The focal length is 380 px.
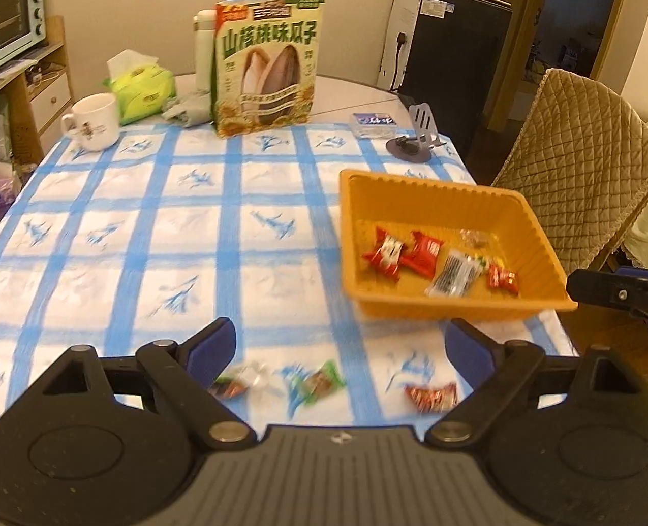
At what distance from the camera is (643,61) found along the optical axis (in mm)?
1166

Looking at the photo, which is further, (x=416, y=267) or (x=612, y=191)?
(x=612, y=191)

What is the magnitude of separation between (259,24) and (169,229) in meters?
0.350

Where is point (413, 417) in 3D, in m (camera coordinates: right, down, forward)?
(0.083, 0.148, 0.331)

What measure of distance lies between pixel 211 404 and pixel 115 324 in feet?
1.151

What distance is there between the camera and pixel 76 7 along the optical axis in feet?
3.001

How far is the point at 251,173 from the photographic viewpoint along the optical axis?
569mm

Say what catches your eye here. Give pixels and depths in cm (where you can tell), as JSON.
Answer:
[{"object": "big sunflower seed box", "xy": [270, 67], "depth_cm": 57.8}, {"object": "blue-checked tablecloth", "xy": [146, 234], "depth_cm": 45.3}, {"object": "reddish clear-wrapped candy", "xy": [239, 379]}, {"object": "green-wrapped candy", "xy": [322, 379], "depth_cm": 33.8}, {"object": "small red candy", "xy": [501, 277], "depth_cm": 44.7}]

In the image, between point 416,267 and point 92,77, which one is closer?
point 416,267

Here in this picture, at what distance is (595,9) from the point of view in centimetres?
263.3

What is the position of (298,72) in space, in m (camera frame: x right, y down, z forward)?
(-0.048, -0.337, 0.614)

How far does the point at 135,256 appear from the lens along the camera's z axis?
426 millimetres

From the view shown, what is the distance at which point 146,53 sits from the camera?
1.117 metres

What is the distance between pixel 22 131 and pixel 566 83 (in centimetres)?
166.0

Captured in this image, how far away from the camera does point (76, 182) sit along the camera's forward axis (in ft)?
1.669

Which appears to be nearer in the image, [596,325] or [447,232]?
[447,232]

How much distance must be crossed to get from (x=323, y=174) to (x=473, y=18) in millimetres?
749

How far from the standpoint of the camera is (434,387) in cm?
35.5
